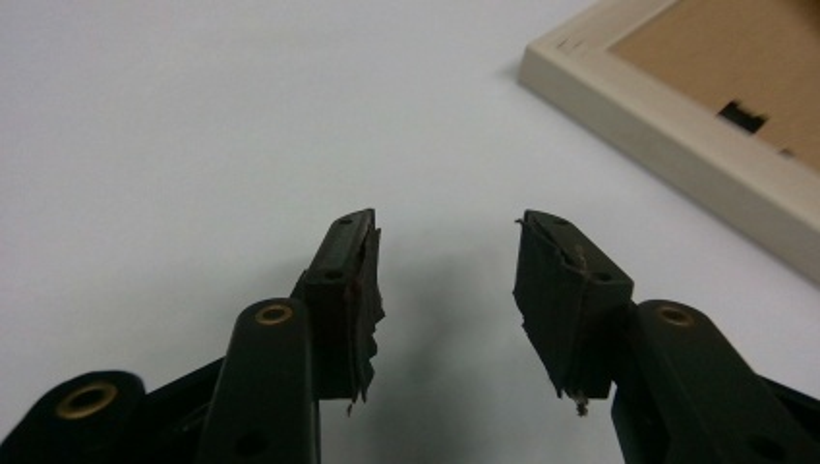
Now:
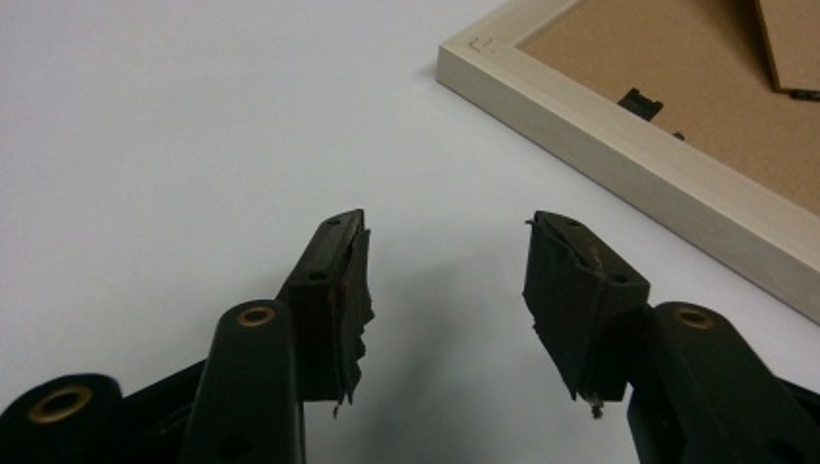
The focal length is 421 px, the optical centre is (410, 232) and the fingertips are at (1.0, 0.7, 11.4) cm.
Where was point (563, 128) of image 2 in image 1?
[656, 139]
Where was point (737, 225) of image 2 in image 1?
out of view
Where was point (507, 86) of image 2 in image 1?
[596, 90]
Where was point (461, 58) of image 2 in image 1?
[547, 60]
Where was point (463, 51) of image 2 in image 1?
[550, 52]
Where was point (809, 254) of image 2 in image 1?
out of view
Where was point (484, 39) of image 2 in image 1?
[574, 41]
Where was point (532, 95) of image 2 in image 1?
[622, 102]
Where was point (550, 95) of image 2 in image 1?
[640, 102]
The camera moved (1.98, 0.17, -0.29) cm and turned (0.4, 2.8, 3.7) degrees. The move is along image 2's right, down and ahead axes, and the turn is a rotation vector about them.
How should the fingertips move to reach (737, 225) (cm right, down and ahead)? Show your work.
Match in image 1: out of view, so can't triangulate
Estimated depth ≈ 14.3 cm
Right of the camera ≈ 11.3 cm
Down from the camera ≈ -0.2 cm
From the fingertips = (right, down, depth) - fingertips = (11.3, -0.2, 14.3) - (1.0, 0.7, 11.4) = (10.3, -0.9, 2.9) cm
Between the fingers? no
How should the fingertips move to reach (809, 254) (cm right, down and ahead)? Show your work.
Match in image 1: out of view, so can't triangulate
Estimated depth ≈ 13.7 cm
Right of the camera = (x - centre x) * depth / focal length = (809 - 410) * 13.7 / 421 = 13.0 cm
Down from the camera = (y - centre y) * depth / focal length = (254 - 232) * 13.7 / 421 = 0.7 cm
From the fingertips = (right, down, depth) - fingertips = (13.0, 0.7, 13.7) - (1.0, 0.7, 11.4) = (12.0, 0.0, 2.3) cm
Between the fingers? no
